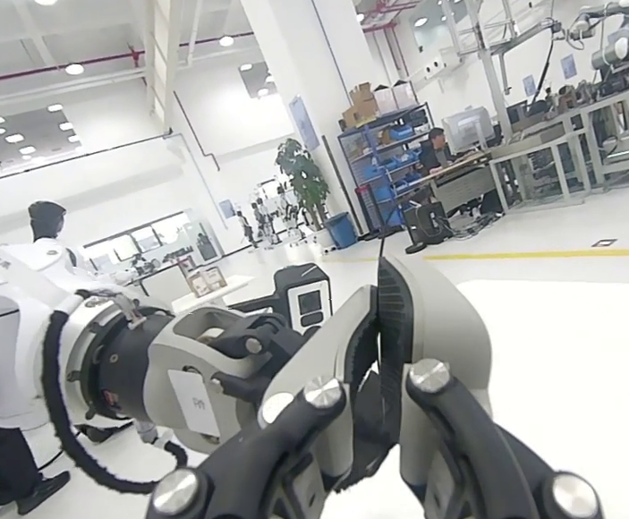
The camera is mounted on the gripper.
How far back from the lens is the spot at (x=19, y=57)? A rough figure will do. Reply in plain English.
Its depth is about 7.0 m.
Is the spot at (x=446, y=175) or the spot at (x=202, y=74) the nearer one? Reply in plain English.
The spot at (x=446, y=175) is in front.
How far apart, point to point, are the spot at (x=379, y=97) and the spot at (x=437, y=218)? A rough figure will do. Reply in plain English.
My estimate is 1.7 m.
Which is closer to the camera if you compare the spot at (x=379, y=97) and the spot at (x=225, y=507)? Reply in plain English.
the spot at (x=225, y=507)
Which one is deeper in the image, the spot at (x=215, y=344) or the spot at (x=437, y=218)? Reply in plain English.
The more distant is the spot at (x=437, y=218).
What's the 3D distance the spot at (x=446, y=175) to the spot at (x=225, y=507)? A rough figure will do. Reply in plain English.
About 4.6 m, straight-line.
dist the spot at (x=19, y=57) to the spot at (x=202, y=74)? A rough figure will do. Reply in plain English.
Around 2.5 m, point to point.
